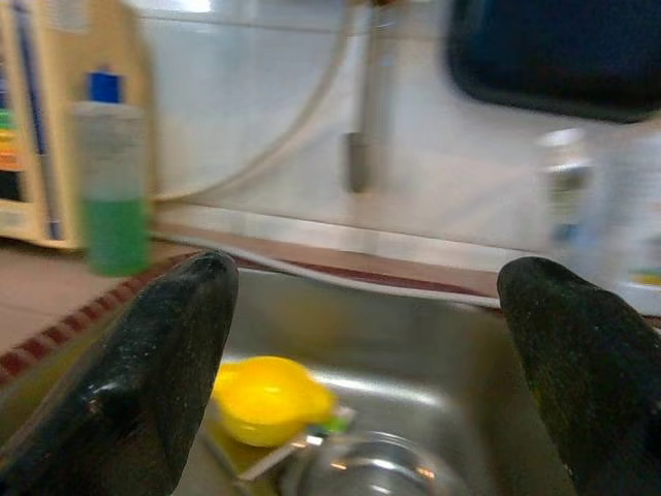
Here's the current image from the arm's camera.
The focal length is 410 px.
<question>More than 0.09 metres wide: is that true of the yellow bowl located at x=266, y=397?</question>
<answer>Yes</answer>
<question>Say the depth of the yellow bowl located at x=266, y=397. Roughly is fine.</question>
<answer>Approximately 47 centimetres</answer>
